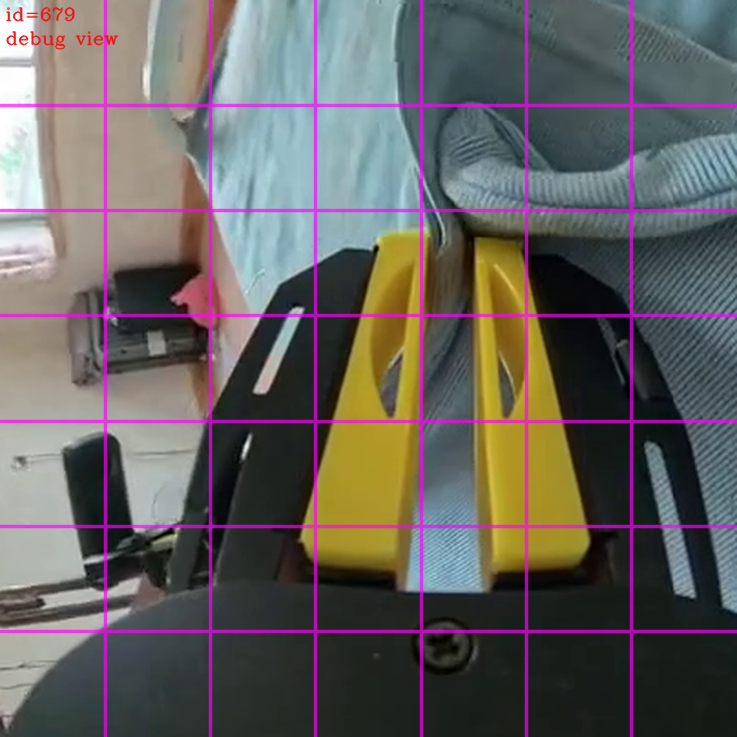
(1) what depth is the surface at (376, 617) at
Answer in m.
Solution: 0.06
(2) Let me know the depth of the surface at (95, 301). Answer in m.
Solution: 5.25
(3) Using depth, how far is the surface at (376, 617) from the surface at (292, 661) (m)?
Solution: 0.01
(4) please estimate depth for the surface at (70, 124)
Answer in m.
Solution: 3.66
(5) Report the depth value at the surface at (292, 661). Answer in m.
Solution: 0.05
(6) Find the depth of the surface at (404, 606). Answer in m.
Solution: 0.06
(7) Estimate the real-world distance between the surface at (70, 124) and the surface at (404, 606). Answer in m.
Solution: 4.81
